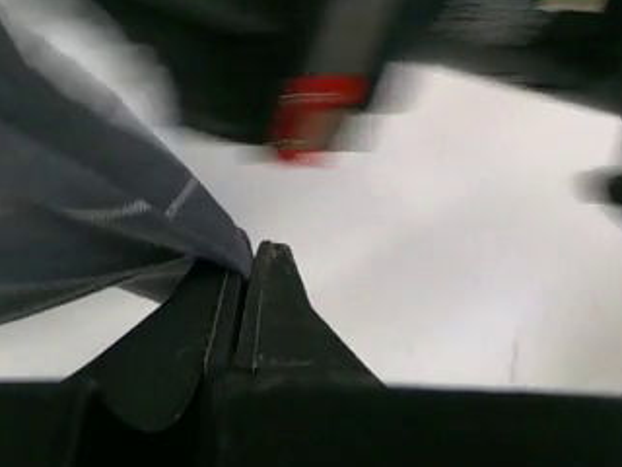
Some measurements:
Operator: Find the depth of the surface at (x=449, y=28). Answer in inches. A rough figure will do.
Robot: Approx. 7 in.
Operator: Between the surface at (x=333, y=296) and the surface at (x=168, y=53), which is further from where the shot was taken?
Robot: The surface at (x=333, y=296).
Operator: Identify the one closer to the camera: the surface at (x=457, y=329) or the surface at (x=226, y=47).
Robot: The surface at (x=226, y=47).
